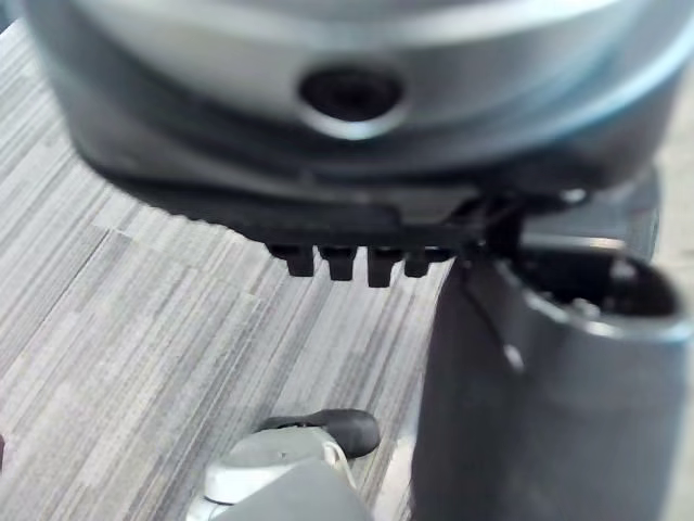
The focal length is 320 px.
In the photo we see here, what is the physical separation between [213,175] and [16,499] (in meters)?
0.807

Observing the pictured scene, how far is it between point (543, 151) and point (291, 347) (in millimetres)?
561

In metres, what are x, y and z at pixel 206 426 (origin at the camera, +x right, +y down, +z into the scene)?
(-0.257, 0.244, 0.535)

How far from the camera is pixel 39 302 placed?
56.3 centimetres

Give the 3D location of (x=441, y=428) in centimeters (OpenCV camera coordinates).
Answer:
(1.5, 2.8, 6.1)

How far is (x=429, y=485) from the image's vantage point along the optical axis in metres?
0.063

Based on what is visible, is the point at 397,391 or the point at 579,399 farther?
the point at 397,391

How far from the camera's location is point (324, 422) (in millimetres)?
485

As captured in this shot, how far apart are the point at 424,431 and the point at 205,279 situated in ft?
1.941

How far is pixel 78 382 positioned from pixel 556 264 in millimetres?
726

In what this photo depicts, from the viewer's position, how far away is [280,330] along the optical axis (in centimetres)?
56.8

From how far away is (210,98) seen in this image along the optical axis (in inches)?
1.53

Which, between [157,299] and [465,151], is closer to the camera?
[465,151]

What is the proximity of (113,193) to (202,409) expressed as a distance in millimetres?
432

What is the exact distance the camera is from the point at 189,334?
561 mm

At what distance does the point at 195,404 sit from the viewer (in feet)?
1.773

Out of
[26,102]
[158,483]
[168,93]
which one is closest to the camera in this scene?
[168,93]

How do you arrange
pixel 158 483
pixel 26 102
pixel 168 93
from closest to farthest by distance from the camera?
pixel 168 93 → pixel 158 483 → pixel 26 102

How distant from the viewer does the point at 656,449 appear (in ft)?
0.166

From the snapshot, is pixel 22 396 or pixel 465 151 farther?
pixel 22 396

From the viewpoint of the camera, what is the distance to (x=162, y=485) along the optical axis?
0.516 meters

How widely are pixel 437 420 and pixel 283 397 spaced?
1.765 ft

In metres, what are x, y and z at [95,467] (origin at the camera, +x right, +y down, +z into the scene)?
(-0.430, 0.305, 0.517)
